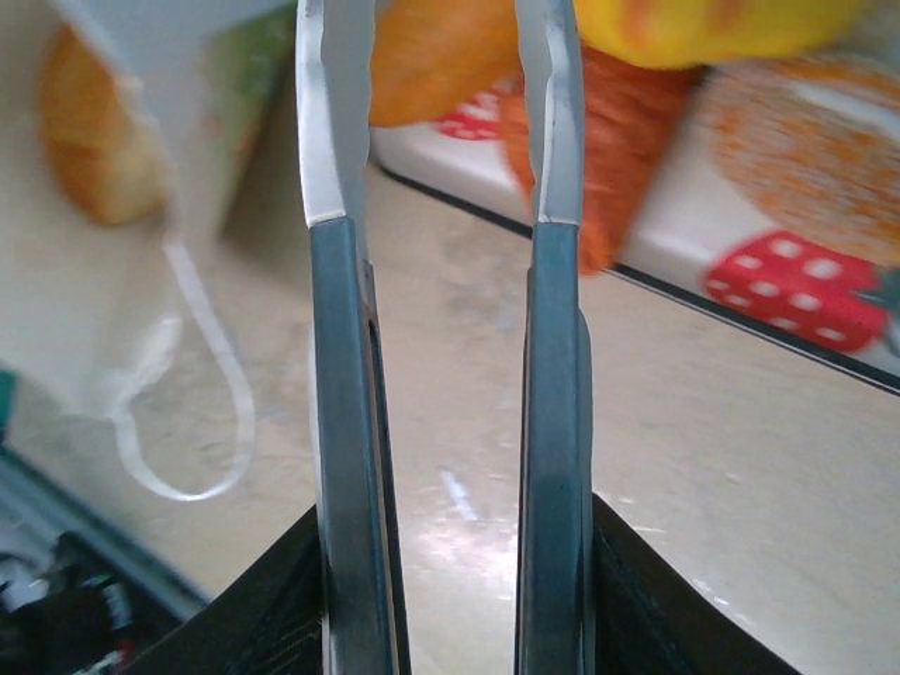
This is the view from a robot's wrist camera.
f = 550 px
How far must the fingertips go to be at the strawberry-printed tray at (705, 246)? That's about 0.215m.
